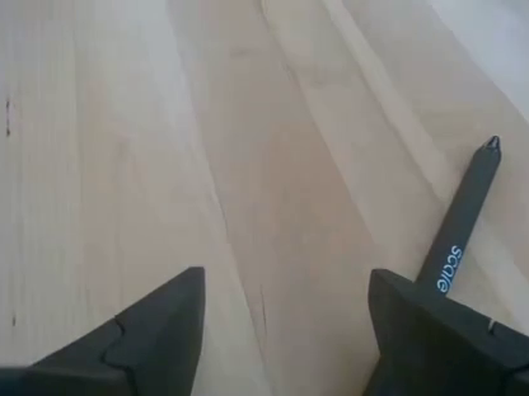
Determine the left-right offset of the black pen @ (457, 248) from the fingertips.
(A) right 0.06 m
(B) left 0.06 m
(A) right 0.06 m
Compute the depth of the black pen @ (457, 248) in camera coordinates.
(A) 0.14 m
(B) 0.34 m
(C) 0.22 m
(A) 0.14 m
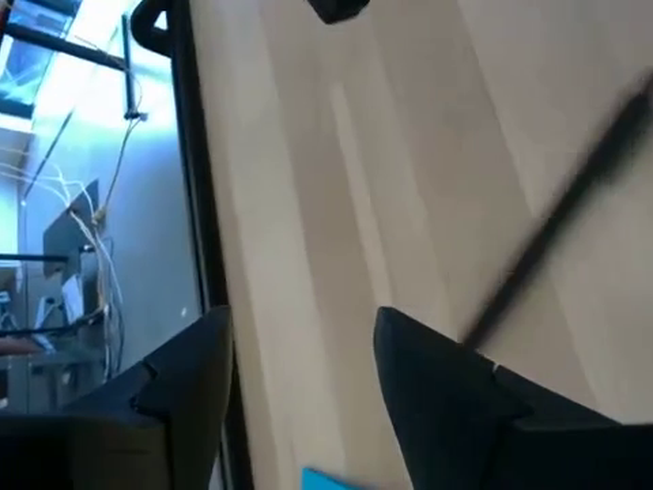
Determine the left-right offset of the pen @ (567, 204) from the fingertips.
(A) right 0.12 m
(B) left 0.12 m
(A) right 0.12 m
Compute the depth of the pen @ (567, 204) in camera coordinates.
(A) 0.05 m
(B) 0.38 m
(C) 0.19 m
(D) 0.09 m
(C) 0.19 m
